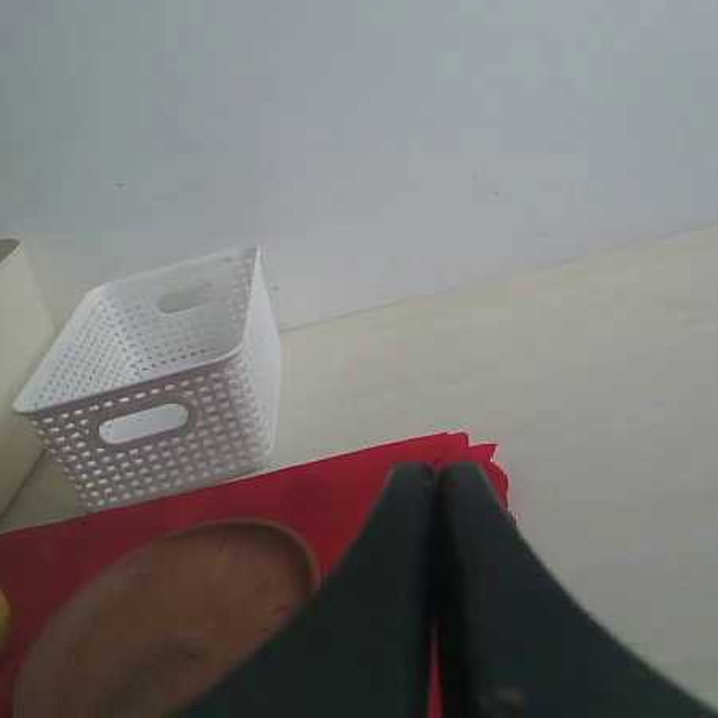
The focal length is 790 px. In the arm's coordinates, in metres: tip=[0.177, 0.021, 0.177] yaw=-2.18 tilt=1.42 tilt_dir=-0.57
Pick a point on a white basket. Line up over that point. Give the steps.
White basket: at (151, 398)
Spot straight below the gripper: below the image
Error right in the image ≈ -0.210 m
Error up in the image ≈ 0.301 m
Image right, in the arm's axes = (cos(yaw), sin(yaw)) = (cos(-2.18), sin(-2.18)) = (-0.572, -0.820)
Image up, in the arm's axes = (-sin(yaw), cos(yaw)) = (0.820, -0.572)
Move = error right × image right + error up × image up = -0.210 × (-0.572, -0.820) + 0.301 × (0.820, -0.572) = (0.367, 0.000) m
New position = tip + move = (0.177, 0.021) + (0.367, 0.000) = (0.544, 0.021) m
Length of the move = √(0.367² + 0.000²) = 0.367 m
Already lined up (within 0.02 m)? 0.367 ≥ 0.02, so no
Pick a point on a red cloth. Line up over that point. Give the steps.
Red cloth: at (326, 497)
Spot straight below the gripper: below the image
Error right in the image ≈ -0.113 m
Error up in the image ≈ 0.253 m
Image right, in the arm's axes = (cos(yaw), sin(yaw)) = (cos(-2.18), sin(-2.18)) = (-0.572, -0.820)
Image up, in the arm's axes = (-sin(yaw), cos(yaw)) = (0.820, -0.572)
Move = error right × image right + error up × image up = -0.113 × (-0.572, -0.820) + 0.253 × (0.820, -0.572) = (0.272, -0.052) m
New position = tip + move = (0.177, 0.021) + (0.272, -0.052) = (0.449, -0.031) m
Length of the move = √(0.272² + (-0.052)²) = 0.277 m
Already lined up (within 0.02 m)? 0.277 ≥ 0.02, so no
